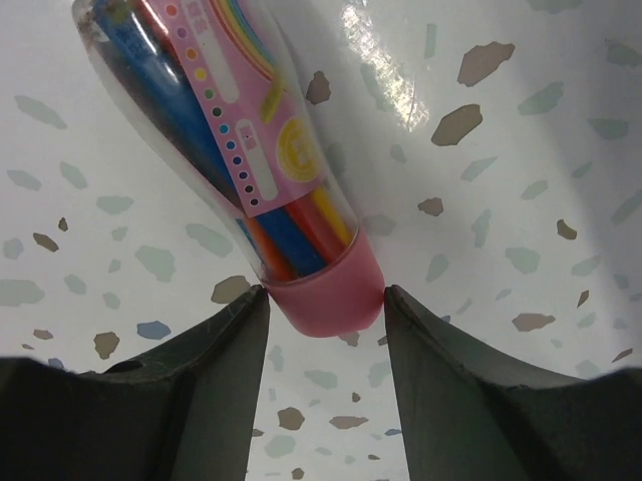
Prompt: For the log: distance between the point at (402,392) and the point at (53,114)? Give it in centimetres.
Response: 15.0 cm

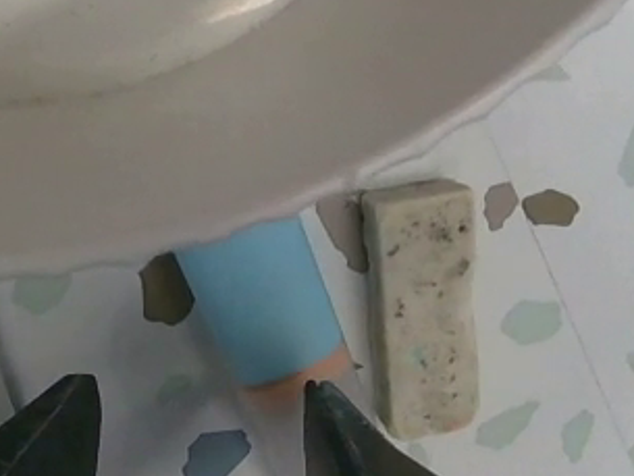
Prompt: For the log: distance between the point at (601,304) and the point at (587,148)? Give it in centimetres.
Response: 3.8 cm

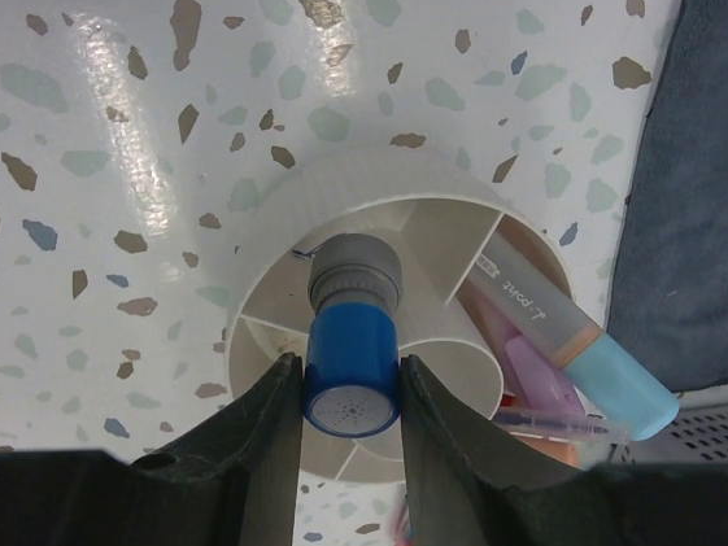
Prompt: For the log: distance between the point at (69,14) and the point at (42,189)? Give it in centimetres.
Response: 8.0 cm

